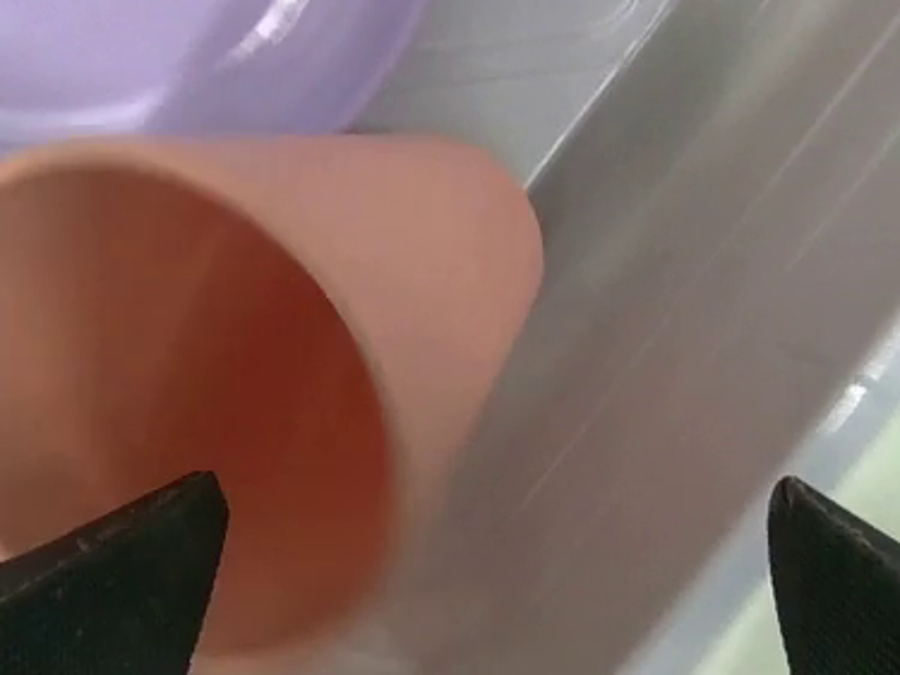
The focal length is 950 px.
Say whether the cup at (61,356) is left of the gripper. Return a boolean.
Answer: true
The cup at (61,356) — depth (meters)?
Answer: 0.159 meters
